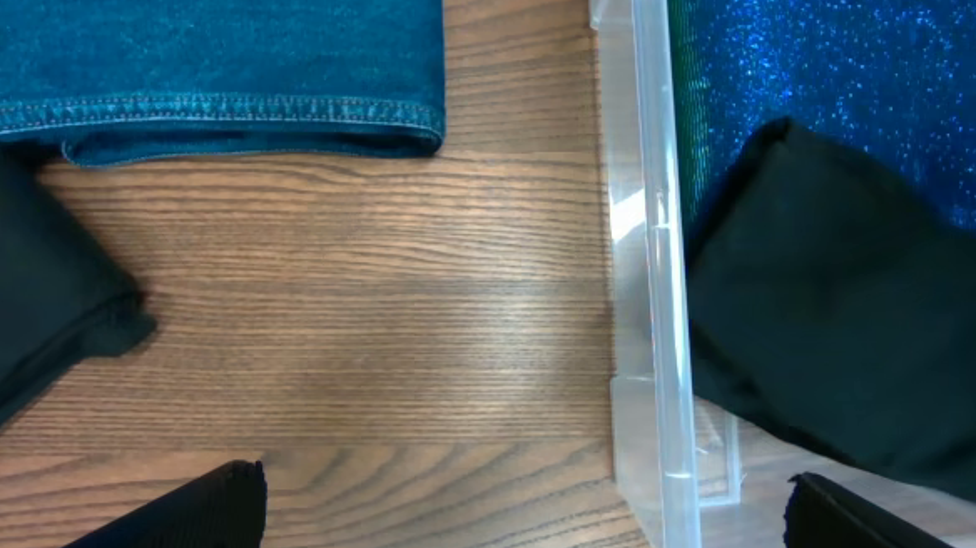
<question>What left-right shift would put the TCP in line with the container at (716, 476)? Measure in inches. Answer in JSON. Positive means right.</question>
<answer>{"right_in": 4.4}</answer>
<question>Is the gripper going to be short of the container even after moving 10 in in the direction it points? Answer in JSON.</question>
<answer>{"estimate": false}</answer>
